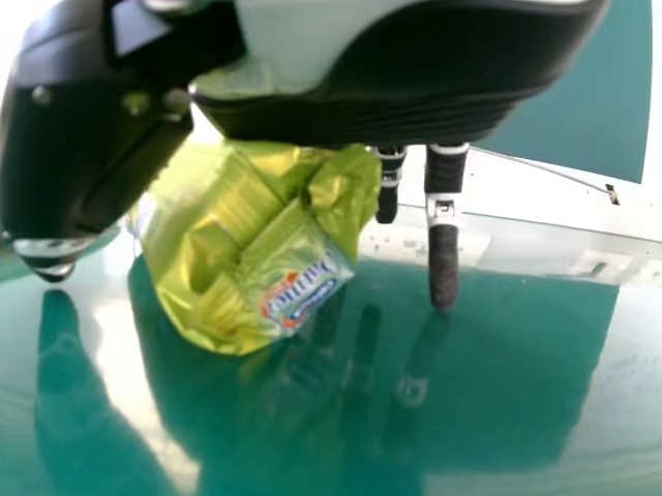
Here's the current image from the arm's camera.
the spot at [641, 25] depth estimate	0.541 m
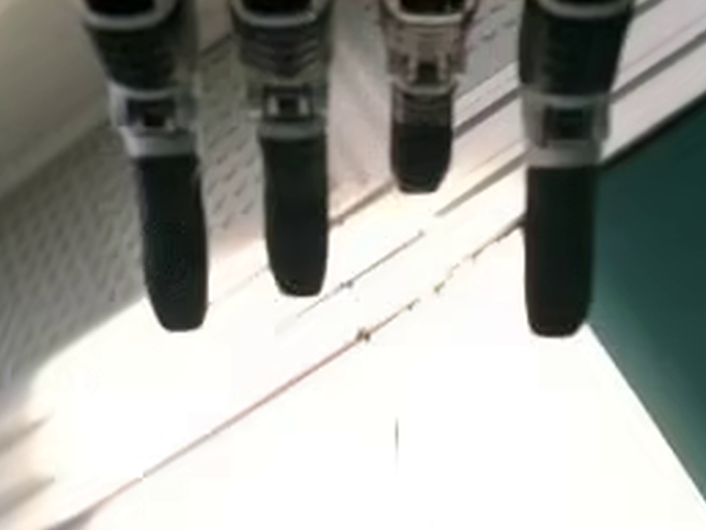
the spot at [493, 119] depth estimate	0.854 m
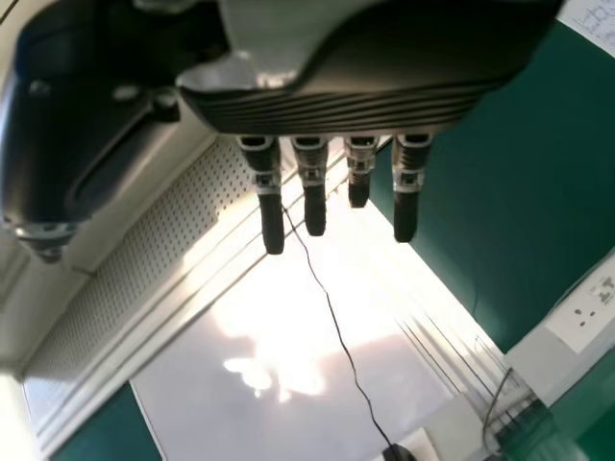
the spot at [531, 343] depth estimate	0.510 m
